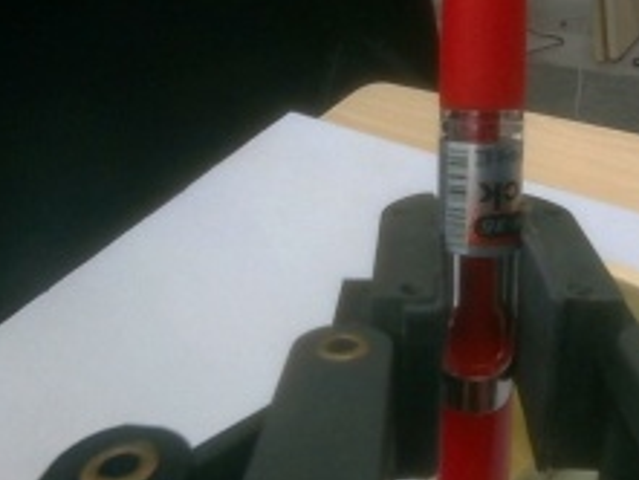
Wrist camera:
The camera sees pixel [192, 258] at a depth of 45.9 centimetres.
Seen from the camera, of pixel [409, 15] and pixel [67, 59] the further one is pixel [409, 15].
The depth of pixel [547, 53] minus the depth of pixel [198, 276] comes out to 135.7 centimetres.
Between pixel [322, 281] and pixel [571, 70], the one lying at greater depth is pixel [571, 70].
